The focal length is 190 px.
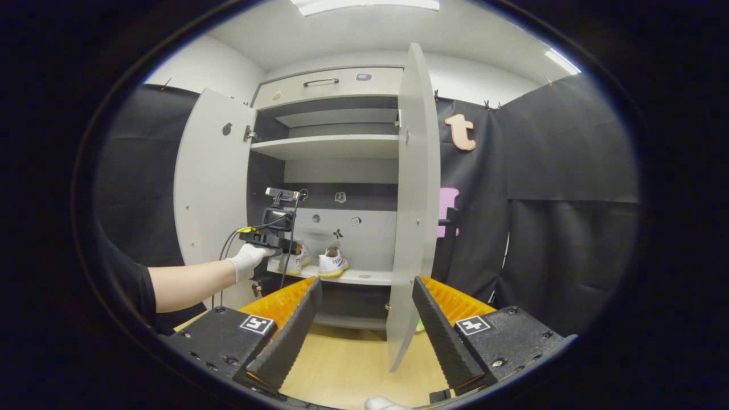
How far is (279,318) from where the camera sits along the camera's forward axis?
7.8cm

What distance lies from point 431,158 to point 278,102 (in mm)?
553

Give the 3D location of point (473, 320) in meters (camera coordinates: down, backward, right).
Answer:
(0.065, -0.065, 0.056)

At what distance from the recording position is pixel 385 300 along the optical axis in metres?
0.61

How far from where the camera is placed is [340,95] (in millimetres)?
425

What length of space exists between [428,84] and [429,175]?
0.465ft

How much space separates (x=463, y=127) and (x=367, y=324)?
3.918 feet

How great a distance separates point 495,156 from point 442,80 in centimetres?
69.7

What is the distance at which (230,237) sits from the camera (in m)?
0.41

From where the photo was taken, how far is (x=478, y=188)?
0.88 m

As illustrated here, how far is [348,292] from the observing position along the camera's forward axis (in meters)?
0.67

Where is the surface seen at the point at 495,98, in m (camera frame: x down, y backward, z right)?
(-0.920, -0.831, 0.948)

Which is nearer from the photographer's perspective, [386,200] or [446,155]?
[386,200]

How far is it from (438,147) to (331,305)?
2.138 feet

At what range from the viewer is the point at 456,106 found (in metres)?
0.86

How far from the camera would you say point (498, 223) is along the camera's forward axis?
2.876ft

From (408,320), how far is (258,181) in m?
0.61

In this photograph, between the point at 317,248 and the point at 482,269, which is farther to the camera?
the point at 482,269

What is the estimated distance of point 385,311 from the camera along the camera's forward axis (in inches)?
21.37

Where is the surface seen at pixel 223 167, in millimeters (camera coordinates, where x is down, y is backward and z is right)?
(-130, -376, -390)

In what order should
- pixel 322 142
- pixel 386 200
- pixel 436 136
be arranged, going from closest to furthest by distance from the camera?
pixel 436 136 → pixel 322 142 → pixel 386 200

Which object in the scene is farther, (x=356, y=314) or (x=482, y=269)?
(x=482, y=269)

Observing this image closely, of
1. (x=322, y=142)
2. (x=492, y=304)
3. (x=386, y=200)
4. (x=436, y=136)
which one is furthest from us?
(x=492, y=304)
